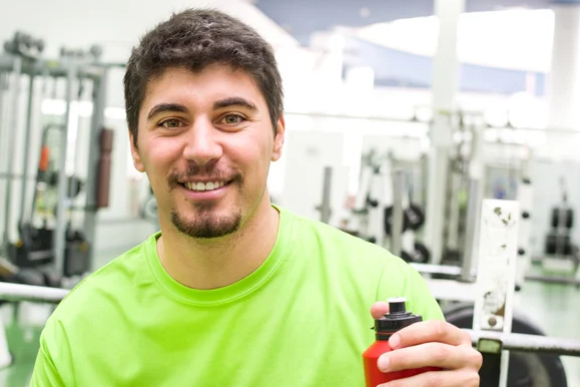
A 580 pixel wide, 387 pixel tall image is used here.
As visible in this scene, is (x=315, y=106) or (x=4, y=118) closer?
(x=4, y=118)

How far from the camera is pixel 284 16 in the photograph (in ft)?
31.5

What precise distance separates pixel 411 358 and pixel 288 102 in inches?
305

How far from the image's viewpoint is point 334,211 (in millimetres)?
7764

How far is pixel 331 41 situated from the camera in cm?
986

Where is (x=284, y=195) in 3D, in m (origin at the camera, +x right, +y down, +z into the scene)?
(-0.07, 0.02, 7.47)

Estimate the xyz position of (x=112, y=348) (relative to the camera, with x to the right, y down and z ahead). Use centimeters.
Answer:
(-35, 31, 113)

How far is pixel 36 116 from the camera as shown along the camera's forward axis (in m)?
7.03

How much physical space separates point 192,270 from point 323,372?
32cm

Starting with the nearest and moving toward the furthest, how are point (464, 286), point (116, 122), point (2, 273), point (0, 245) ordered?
point (464, 286) → point (2, 273) → point (0, 245) → point (116, 122)

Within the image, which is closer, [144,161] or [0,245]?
[144,161]

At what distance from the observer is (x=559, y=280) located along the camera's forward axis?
6.81m

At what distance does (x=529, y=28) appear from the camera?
972cm

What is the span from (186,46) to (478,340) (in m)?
0.94

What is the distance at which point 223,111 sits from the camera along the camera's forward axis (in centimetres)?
108

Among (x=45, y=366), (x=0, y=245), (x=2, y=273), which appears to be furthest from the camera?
(x=0, y=245)

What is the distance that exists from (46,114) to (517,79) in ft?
26.4

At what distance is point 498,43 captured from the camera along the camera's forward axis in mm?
9859

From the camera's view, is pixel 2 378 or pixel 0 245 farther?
pixel 0 245

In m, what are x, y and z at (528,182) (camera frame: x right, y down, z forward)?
(2.33, -0.10, 5.59)

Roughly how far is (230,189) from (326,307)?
0.30 metres

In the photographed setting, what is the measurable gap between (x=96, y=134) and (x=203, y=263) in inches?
160

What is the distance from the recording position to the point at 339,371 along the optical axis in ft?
3.55
